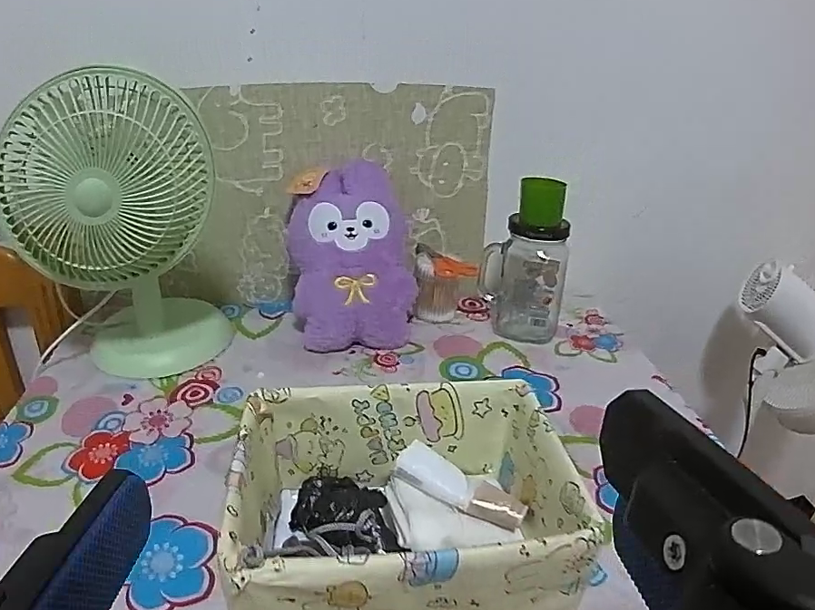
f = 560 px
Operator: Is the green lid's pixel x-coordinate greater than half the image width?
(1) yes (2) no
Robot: 1
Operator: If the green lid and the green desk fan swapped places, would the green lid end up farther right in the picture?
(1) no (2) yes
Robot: 1
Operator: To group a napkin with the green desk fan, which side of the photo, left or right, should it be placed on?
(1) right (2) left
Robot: 2
